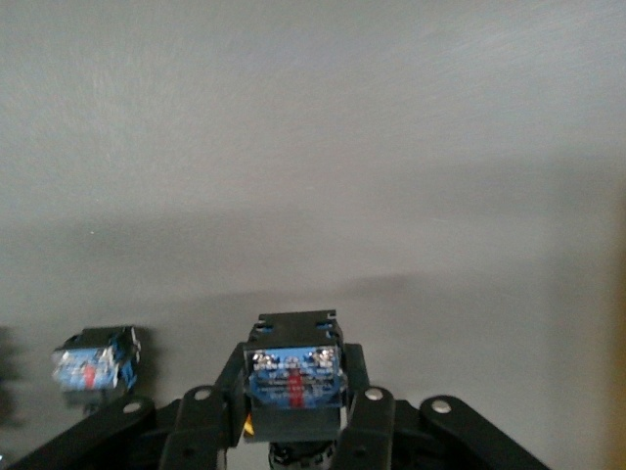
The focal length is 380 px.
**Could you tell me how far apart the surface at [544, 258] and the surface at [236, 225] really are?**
0.186 m

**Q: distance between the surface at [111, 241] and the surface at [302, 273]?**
0.116 m

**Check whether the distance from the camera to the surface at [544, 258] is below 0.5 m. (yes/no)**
Yes

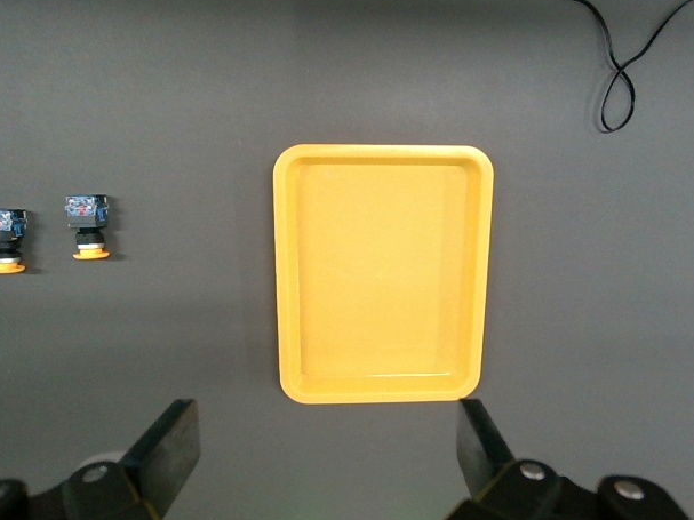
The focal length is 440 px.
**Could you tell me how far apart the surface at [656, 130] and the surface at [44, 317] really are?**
0.838 m

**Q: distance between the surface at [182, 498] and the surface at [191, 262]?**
0.358 m

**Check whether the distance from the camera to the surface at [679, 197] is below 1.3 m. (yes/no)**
Yes

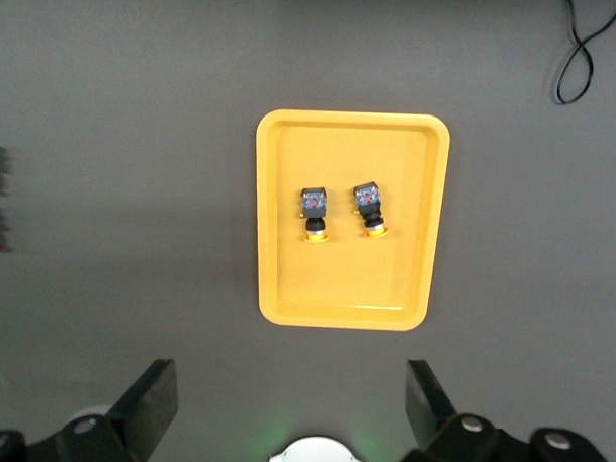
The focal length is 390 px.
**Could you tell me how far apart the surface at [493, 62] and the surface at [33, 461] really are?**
0.611 m

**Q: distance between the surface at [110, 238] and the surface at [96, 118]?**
0.190 m

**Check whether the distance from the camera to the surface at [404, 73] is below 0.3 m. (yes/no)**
No

